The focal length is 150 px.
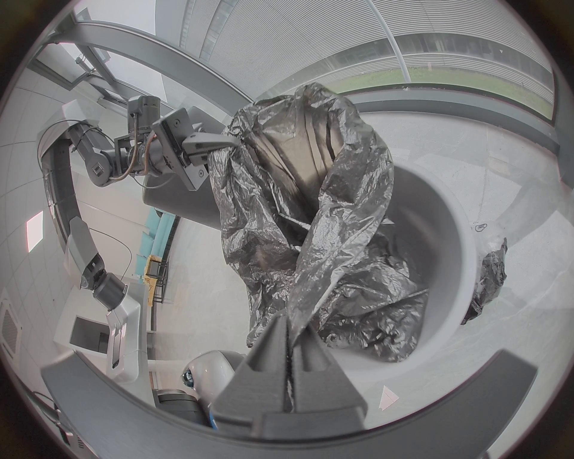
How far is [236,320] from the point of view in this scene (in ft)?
2.187

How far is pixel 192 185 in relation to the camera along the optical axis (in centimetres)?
19.2

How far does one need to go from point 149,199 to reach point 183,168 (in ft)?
0.925

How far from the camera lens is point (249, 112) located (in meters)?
0.146

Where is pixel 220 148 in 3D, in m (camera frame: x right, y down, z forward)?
(-0.072, -0.089, 0.149)

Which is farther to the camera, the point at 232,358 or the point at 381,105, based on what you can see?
the point at 381,105

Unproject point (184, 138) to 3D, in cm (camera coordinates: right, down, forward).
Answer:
(-12.8, -11.5, 15.6)

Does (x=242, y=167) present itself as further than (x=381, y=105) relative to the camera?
No

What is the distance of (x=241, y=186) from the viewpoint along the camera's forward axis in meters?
0.141

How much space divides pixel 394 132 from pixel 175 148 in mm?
540

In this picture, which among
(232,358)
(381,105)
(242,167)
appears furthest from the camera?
(381,105)

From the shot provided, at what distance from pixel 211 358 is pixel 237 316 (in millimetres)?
422

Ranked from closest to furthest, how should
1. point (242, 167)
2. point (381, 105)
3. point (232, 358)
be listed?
point (242, 167), point (232, 358), point (381, 105)

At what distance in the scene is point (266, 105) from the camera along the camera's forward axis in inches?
5.48

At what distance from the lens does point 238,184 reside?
0.142 m

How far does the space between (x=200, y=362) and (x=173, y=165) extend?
40.2 centimetres

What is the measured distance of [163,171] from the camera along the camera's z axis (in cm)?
17.7

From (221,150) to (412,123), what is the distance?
0.528 m

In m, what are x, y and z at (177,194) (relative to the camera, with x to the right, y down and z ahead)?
(-0.270, -0.089, 0.330)

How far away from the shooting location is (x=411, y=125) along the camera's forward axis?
1.055 feet

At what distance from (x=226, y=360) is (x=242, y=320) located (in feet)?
1.354

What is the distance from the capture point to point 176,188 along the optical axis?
314 millimetres

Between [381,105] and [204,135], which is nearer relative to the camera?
[204,135]
